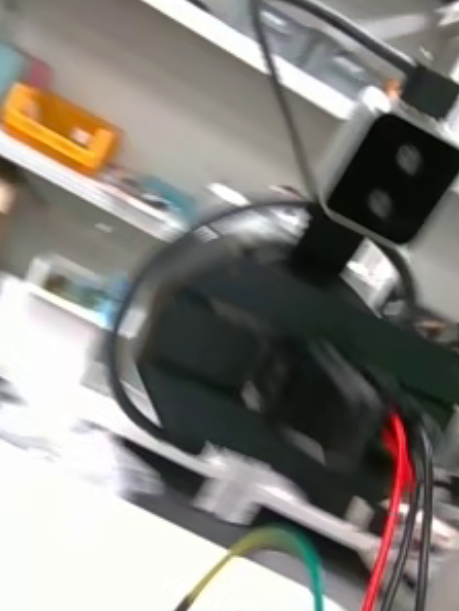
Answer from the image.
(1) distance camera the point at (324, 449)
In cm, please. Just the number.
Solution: 27.4
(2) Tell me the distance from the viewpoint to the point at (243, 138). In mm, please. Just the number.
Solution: 2855
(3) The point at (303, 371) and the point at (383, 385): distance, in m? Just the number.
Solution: 0.029
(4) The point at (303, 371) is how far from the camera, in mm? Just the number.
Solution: 274
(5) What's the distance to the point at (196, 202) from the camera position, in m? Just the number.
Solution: 2.854
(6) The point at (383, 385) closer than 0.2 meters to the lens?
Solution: No.
